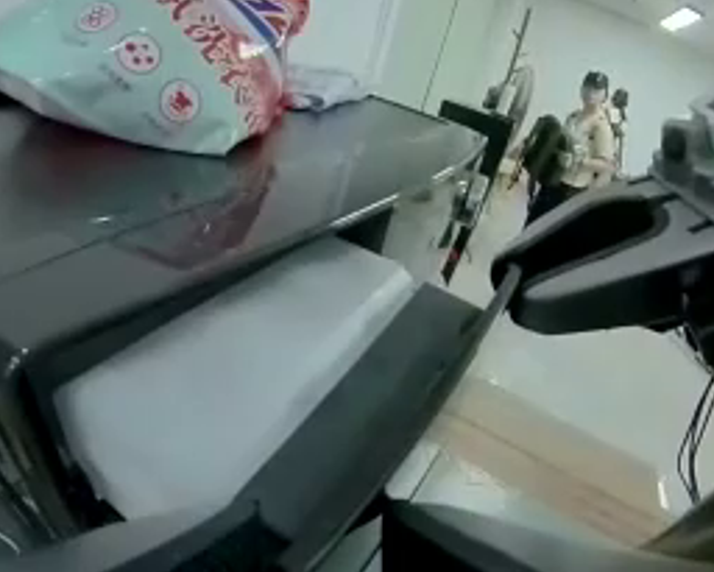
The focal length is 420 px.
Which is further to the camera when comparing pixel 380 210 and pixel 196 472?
pixel 380 210

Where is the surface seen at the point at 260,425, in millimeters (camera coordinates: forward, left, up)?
(117, 28, -41)

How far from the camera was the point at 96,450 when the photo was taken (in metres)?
0.117

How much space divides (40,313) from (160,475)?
0.059m

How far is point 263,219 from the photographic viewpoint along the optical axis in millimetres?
180

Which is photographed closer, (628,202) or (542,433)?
(628,202)

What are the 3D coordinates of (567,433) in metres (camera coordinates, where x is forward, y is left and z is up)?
(1.779, -0.970, -0.665)

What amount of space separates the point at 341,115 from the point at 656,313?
13.46 inches

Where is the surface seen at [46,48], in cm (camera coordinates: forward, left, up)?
(16.3, 15.3, 12.2)

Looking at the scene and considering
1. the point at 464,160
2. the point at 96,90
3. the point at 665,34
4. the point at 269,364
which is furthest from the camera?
the point at 665,34

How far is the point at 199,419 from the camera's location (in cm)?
11.4

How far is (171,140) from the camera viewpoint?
215 mm

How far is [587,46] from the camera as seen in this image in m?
3.922

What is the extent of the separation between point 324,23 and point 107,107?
1.471 metres

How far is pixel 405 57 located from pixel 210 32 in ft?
8.551

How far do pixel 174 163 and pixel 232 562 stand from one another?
20.0cm

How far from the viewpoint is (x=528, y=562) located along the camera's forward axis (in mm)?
63

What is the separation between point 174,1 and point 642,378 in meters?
3.020

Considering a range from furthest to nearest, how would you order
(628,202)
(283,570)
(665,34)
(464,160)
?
(665,34), (464,160), (628,202), (283,570)

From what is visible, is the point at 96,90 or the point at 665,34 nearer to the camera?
the point at 96,90

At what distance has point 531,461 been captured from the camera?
1.601 meters

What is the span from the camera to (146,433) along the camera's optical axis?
0.110 m

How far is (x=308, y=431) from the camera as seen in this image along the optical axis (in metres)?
0.118
